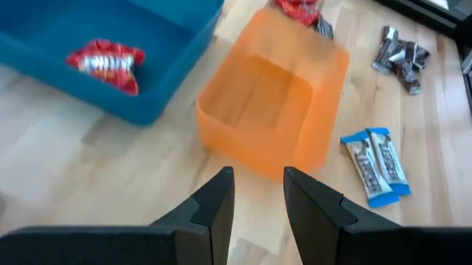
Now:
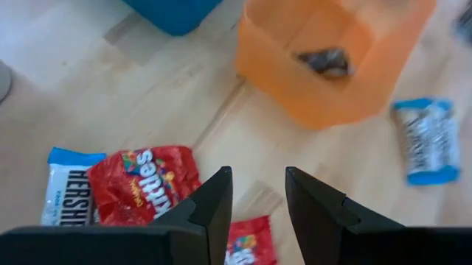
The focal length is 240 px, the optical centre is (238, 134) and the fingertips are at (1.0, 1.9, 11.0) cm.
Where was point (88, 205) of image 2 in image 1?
out of view
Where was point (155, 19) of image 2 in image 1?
[125, 115]
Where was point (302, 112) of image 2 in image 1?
[266, 168]
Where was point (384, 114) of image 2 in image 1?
[336, 149]
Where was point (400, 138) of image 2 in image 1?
[355, 167]
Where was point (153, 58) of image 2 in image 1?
[129, 149]
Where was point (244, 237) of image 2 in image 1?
out of view
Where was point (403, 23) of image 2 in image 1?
[330, 75]
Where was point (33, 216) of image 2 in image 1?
out of view
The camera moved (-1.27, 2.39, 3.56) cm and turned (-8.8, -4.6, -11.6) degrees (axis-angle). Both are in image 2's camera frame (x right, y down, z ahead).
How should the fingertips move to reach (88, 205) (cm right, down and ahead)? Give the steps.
Same point in image 1: out of view, so can't triangulate
Estimated depth ~ 15.5 cm
Right of the camera = (x - centre x) * depth / focal length = (88 - 238) * 15.5 / 240 = -9.7 cm
Down from the camera = (y - centre y) * depth / focal length = (205 - 134) * 15.5 / 240 = 4.6 cm
From the fingertips = (right, down, depth) - fingertips = (-9.7, 4.6, 15.5) - (1.0, 1.9, 11.0) = (-10.7, 2.7, 4.5) cm
Between the fingers? no
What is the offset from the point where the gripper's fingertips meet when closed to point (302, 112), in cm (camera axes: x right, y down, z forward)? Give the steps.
Same point in image 1: (266, 168)
Lens distortion: small
Corrected for the turn = (266, 168) rotated by (8.8, 4.6, 11.6) degrees = (281, 138)
Shift in y = 138 - 112 = 26 px
Pixels from centre = 138 - 134 = 4 px
Depth = (focal length * move down - pixels from centre * move ahead) / shift = (240 * 2.39 - 4 * 3.56) / 26 = (573.6 - 14.24) / 26 = 559.36 / 26 = 21.5 cm
Right of the camera = (x - centre x) * depth / focal length = (302 - 238) * 21.5 / 240 = 5.7 cm
Down from the camera = (y - centre y) * depth / focal length = (112 - 134) * 21.5 / 240 = -2.0 cm
From the fingertips = (right, down, depth) - fingertips = (5.7, -2.0, 21.5) - (1.0, 1.9, 11.0) = (4.7, -3.9, 10.5) cm
Between the fingers? no
